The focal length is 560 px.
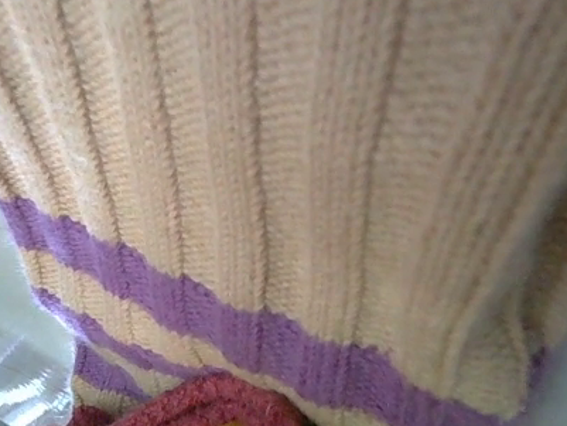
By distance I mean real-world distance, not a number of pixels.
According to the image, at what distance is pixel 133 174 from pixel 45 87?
1.4 centimetres

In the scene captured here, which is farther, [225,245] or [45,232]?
[45,232]

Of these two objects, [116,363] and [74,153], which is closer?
[74,153]

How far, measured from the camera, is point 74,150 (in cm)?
6.8

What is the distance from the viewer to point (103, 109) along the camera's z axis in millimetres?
62

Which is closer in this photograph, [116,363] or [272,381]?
[272,381]

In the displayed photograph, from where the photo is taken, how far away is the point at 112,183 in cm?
6.9

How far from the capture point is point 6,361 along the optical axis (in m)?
0.190

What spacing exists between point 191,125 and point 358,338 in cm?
2.9

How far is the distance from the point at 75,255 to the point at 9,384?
0.154 meters

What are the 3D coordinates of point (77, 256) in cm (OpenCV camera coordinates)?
(-3.1, 0.7, 8.3)

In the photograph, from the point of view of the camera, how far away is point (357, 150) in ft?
0.161

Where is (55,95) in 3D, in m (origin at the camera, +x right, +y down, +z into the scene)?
(-0.026, -0.013, 0.064)

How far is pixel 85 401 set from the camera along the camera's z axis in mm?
106

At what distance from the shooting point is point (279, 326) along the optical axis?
6.6cm

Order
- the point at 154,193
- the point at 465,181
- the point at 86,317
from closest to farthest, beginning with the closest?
the point at 465,181 → the point at 154,193 → the point at 86,317

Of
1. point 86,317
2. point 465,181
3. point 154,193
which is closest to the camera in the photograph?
point 465,181

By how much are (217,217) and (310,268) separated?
0.47 inches

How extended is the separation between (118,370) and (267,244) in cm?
5.1

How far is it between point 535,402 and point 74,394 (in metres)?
0.084

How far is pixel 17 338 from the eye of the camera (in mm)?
166

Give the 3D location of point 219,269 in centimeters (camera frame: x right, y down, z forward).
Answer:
(-0.8, 0.7, 6.6)

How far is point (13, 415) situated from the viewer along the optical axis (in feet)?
0.779
